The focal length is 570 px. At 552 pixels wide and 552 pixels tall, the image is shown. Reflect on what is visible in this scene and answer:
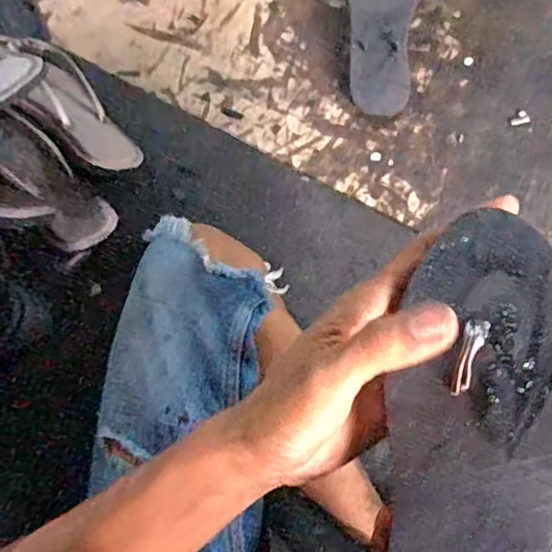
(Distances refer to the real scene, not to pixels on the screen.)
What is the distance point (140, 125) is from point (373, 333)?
54.5cm

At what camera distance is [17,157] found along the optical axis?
63.5cm

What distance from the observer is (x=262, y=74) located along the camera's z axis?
0.724m

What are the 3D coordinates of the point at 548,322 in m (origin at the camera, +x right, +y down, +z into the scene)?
(0.114, 0.020, 0.221)

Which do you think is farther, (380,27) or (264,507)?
(380,27)

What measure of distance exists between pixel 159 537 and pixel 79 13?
701 mm

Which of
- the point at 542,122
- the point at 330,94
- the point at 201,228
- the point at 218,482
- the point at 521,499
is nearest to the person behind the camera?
the point at 521,499

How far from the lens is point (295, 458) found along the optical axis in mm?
256

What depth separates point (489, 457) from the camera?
0.742 ft

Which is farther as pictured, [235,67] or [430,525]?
[235,67]

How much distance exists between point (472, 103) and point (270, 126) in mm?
241

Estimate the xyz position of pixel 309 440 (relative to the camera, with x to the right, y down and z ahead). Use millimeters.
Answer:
(16, 73, 250)

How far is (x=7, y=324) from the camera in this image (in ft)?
2.014

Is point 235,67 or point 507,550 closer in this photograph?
point 507,550

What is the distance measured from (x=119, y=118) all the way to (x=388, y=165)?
0.309 metres

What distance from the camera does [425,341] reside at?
222 mm

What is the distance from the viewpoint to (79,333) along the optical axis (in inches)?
25.32

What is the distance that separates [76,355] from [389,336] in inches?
19.15

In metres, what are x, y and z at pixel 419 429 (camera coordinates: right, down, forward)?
(0.064, 0.068, 0.242)

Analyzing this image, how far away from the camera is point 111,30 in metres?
0.779

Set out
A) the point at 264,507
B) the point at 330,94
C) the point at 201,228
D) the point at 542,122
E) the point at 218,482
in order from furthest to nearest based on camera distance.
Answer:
the point at 330,94, the point at 542,122, the point at 201,228, the point at 264,507, the point at 218,482

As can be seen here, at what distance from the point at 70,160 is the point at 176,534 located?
0.465 meters

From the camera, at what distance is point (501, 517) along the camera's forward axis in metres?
0.221
